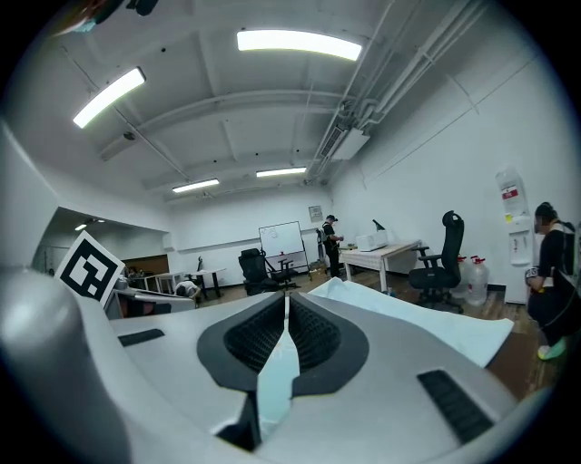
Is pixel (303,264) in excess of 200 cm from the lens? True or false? True.
